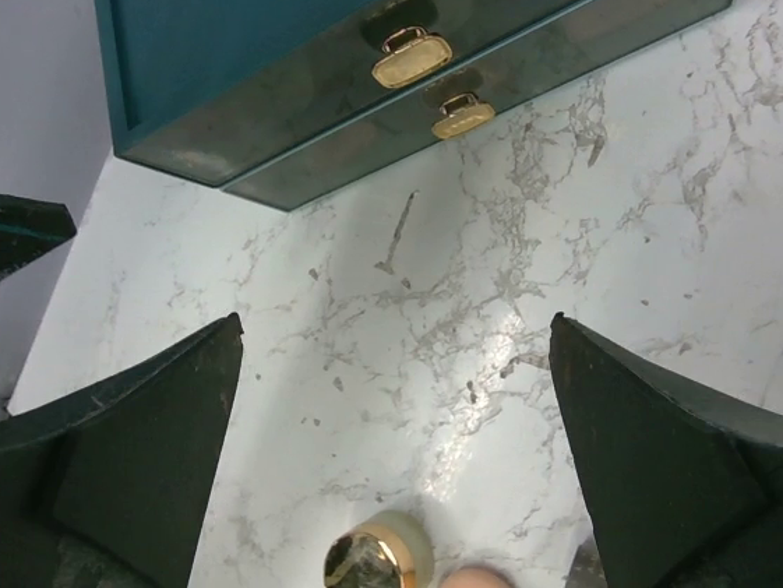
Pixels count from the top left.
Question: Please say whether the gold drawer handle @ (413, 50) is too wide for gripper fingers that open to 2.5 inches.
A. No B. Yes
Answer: A

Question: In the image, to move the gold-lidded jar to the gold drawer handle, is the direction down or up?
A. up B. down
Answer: A

